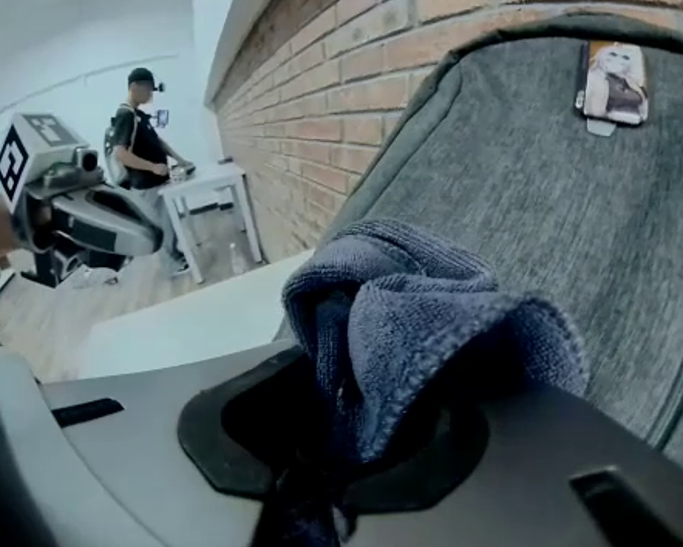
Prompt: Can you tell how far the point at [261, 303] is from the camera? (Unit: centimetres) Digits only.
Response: 41.5

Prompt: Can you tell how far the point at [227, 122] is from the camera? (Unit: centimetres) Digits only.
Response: 160.5

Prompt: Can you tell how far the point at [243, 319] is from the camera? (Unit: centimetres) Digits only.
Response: 38.6

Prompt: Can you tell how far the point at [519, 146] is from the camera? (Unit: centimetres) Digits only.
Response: 9.8

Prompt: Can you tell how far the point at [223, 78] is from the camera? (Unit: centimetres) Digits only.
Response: 119.6

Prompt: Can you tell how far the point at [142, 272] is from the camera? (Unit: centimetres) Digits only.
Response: 188.6

